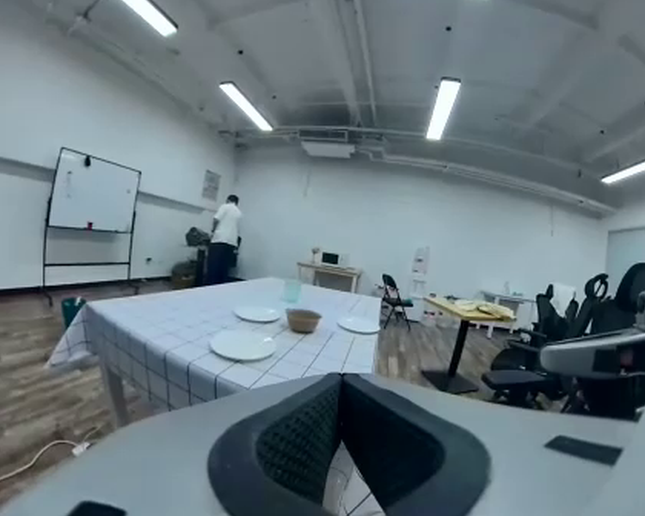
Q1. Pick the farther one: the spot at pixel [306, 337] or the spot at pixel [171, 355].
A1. spot at pixel [306, 337]

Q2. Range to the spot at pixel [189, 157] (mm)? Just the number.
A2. 3720

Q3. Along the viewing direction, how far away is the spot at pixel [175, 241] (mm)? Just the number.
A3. 3907

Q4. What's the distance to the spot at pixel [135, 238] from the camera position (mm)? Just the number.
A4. 3119

